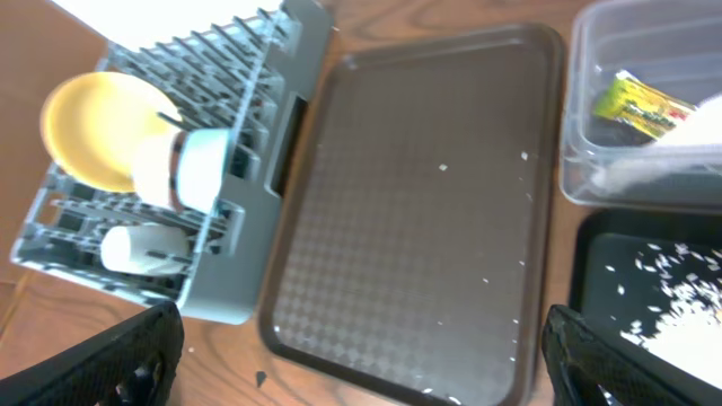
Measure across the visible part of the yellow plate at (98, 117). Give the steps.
Physical span ≈ 17.7 cm
Opposite edges: (68, 173), (139, 79)
Span in pixels = √((139 - 68)² + (173 - 79)²) = 118 px
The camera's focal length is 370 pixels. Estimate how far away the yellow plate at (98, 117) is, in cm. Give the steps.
Depth = focal length · physical span / span in pixels = 370 · 17.7 / 118 = 55.5 cm
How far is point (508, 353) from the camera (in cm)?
31.1
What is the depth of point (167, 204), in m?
0.49
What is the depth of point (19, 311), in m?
0.75
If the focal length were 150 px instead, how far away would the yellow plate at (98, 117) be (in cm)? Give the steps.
Depth = focal length · physical span / span in pixels = 150 · 17.7 / 118 = 22.5 cm
